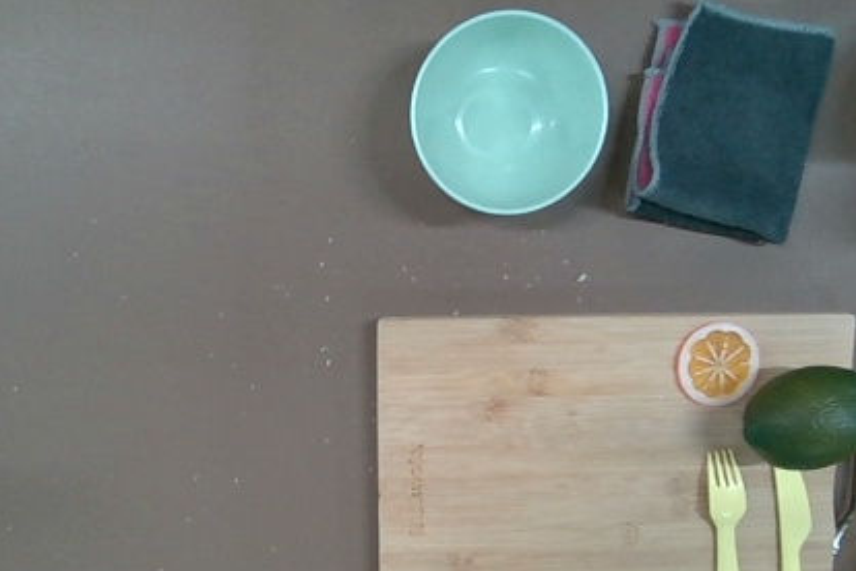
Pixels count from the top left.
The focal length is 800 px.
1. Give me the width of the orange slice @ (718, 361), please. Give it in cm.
~5.7 cm
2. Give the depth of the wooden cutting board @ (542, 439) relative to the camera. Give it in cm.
~55.5 cm
